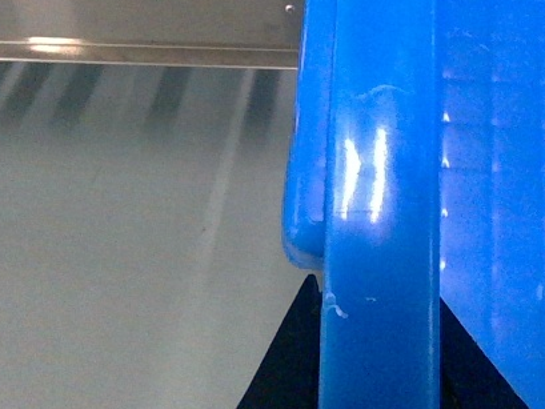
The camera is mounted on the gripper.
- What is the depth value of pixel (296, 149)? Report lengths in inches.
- 3.7 in.
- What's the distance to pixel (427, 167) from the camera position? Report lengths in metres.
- 0.070 m.
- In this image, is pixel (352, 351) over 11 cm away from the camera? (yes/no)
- No.
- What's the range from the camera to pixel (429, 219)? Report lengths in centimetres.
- 6.9 cm.
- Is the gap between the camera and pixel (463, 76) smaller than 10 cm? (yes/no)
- No.
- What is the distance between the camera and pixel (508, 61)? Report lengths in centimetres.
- 23.7 cm.
